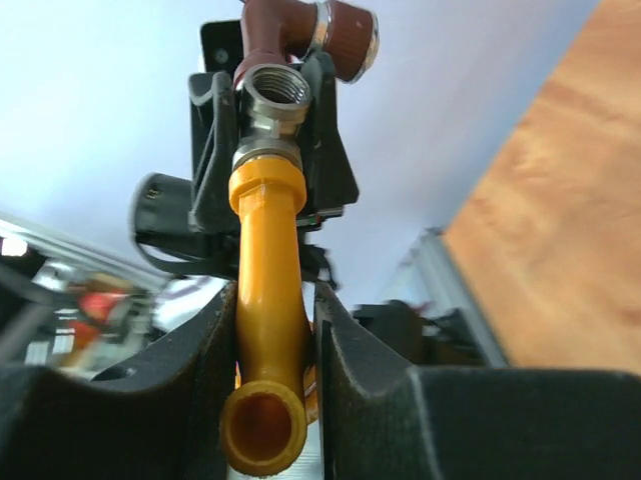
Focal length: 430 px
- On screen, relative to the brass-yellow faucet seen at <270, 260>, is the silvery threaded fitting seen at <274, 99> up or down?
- up
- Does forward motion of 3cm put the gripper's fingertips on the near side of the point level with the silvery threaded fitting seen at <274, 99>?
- yes
